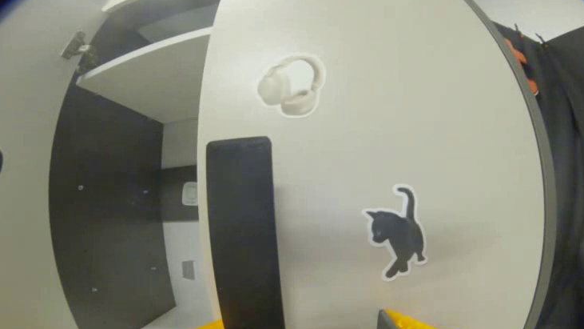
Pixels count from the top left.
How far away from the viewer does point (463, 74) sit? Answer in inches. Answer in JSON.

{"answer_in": 5.9}

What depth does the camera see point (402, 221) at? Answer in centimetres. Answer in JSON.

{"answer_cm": 13.1}

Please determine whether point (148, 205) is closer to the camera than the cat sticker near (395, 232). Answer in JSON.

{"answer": false}

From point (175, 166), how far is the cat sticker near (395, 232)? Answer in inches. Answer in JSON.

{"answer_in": 17.7}

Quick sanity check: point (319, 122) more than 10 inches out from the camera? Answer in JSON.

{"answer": false}

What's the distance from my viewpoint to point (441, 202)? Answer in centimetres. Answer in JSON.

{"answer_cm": 13.2}

